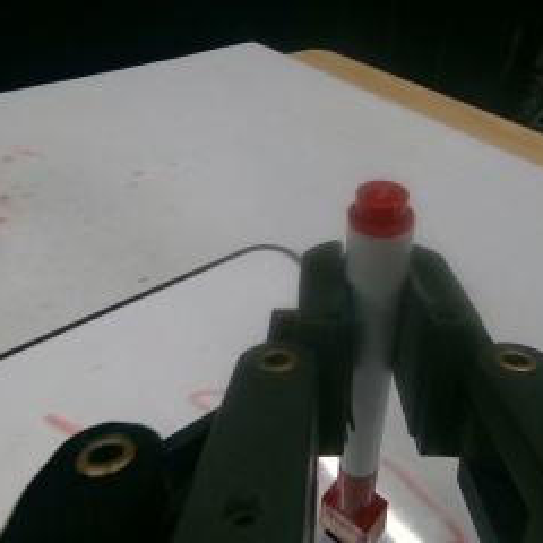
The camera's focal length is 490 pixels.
> Would you mind estimating how wide the red cap is in cm?
The span of the red cap from edge to edge is 1.0 centimeters.
> Estimate depth: the red cap. [cm]
The red cap sits 8.1 centimeters from the camera.
